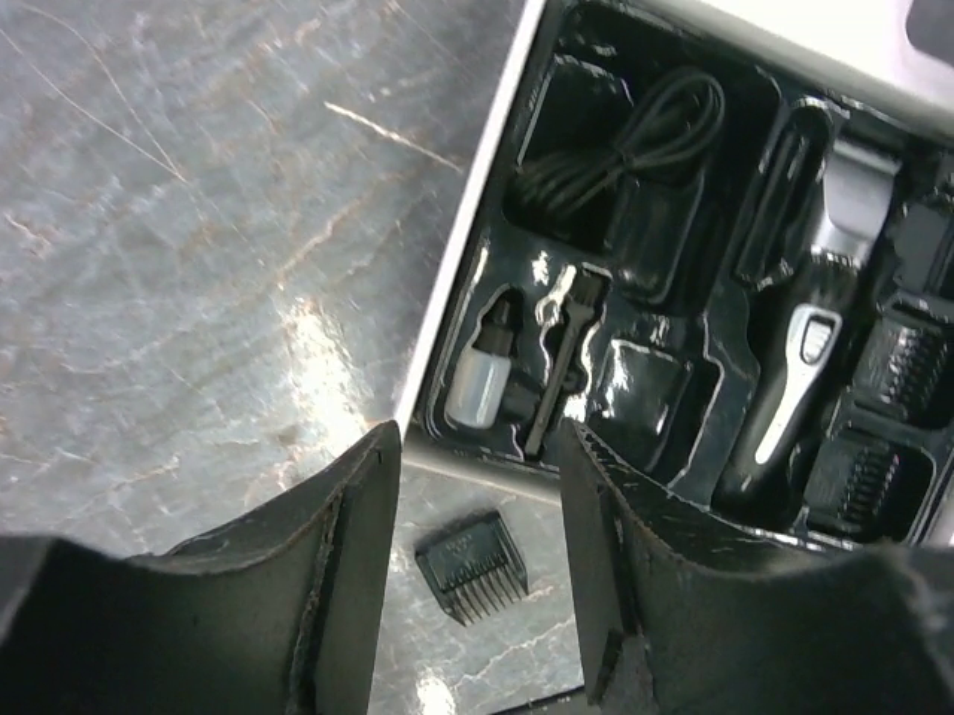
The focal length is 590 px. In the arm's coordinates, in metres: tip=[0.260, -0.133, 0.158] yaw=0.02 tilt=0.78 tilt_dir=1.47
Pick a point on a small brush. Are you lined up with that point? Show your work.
Small brush: pixel (585, 294)
Going straight down, the gripper lands at: (456, 380)
Gap right in the picture ~ 0.055 m
Gap up in the picture ~ 0.036 m
Picture right, in the arm's axes = (cos(yaw), sin(yaw)) = (cos(0.02), sin(0.02)) = (1.000, 0.020)
Picture up, in the arm's axes = (-sin(yaw), cos(yaw)) = (-0.020, 1.000)
Move = gap right * picture right + gap up * picture up = 0.055 * (1.000, 0.020) + 0.036 * (-0.020, 1.000) = (0.054, 0.037) m
Target = tip + move = (0.260, -0.133) + (0.054, 0.037) = (0.314, -0.096) m
Distance to move = sqrt(0.054**2 + 0.037**2) = 0.065 m
Lined up (within 0.02 m)? 0.065 >= 0.02, so no
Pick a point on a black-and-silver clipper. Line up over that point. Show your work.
Black-and-silver clipper: pixel (853, 200)
Going straight down, the gripper lands at: (456, 380)
Gap right in the picture ~ 0.183 m
Gap up in the picture ~ 0.077 m
Picture right, in the arm's axes = (cos(yaw), sin(yaw)) = (cos(0.02), sin(0.02)) = (1.000, 0.020)
Picture up, in the arm's axes = (-sin(yaw), cos(yaw)) = (-0.020, 1.000)
Move = gap right * picture right + gap up * picture up = 0.183 * (1.000, 0.020) + 0.077 * (-0.020, 1.000) = (0.181, 0.081) m
Target = tip + move = (0.260, -0.133) + (0.181, 0.081) = (0.441, -0.052) m
Distance to move = sqrt(0.181**2 + 0.081**2) = 0.198 m
Lined up before the move (within 0.02 m)? 0.198 >= 0.02, so no
